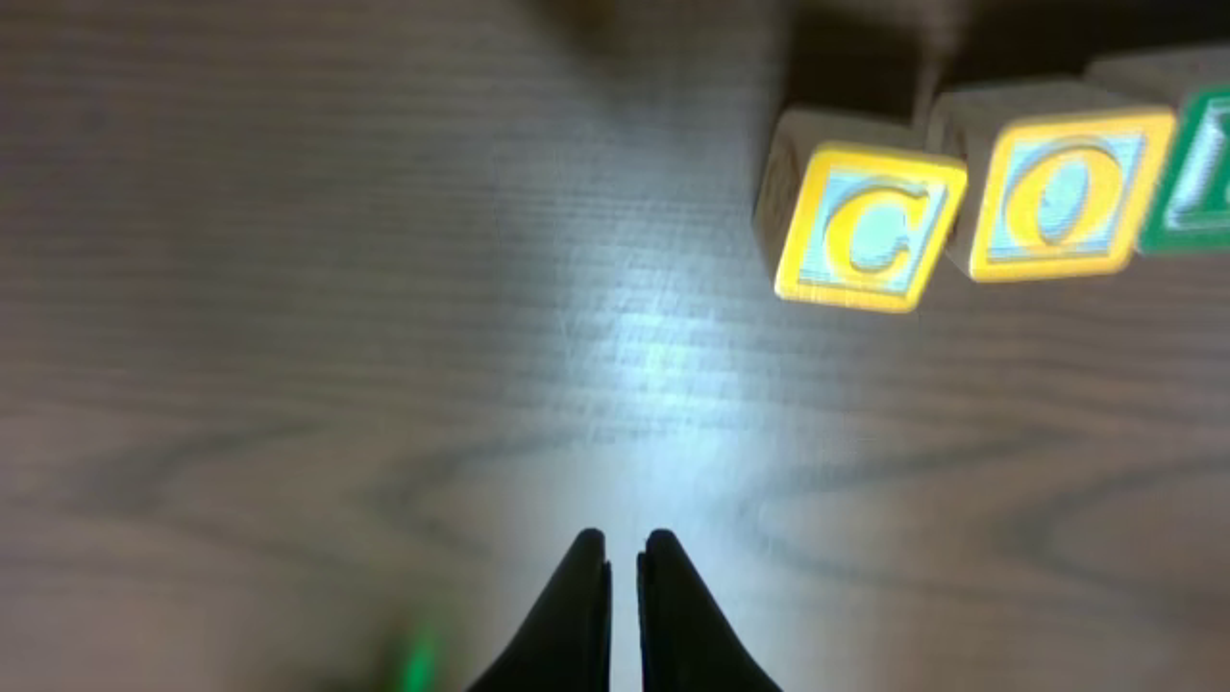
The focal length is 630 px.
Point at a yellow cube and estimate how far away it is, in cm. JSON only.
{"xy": [856, 210], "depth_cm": 11.5}
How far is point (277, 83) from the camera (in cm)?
13.5
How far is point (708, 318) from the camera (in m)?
0.164
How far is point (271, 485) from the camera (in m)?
0.204
